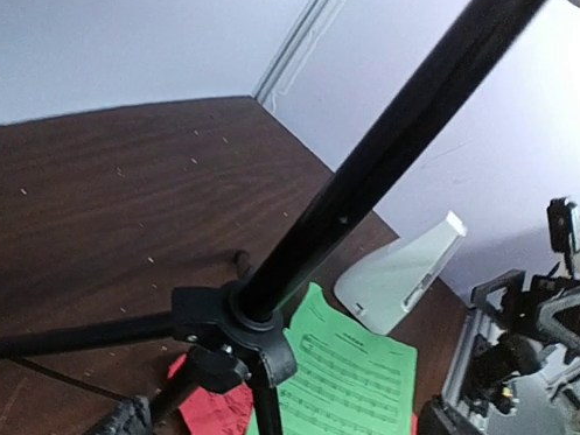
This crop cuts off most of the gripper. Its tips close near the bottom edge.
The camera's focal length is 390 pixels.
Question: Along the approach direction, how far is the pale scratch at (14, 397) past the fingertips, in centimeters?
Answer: Roughly 10.5 centimeters.

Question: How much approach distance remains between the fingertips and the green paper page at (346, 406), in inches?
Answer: Looks like 9.4 inches.

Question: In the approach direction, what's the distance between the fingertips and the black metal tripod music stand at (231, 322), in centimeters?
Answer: 7.4 centimeters more.

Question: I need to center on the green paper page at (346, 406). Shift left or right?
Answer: I'm going with right.

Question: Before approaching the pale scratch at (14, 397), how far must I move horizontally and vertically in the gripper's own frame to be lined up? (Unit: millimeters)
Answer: To center the pale scratch at (14, 397) on the tool axis, the gripper moves 228 millimeters to the left and 156 millimeters down.

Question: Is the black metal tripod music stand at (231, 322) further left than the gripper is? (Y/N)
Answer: Y.

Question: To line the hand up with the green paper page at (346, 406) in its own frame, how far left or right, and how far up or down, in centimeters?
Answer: Shift 7.4 centimeters to the right and 29.7 centimeters down.

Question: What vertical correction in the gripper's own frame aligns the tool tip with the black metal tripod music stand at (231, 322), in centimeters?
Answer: Shift 2.7 centimeters down.

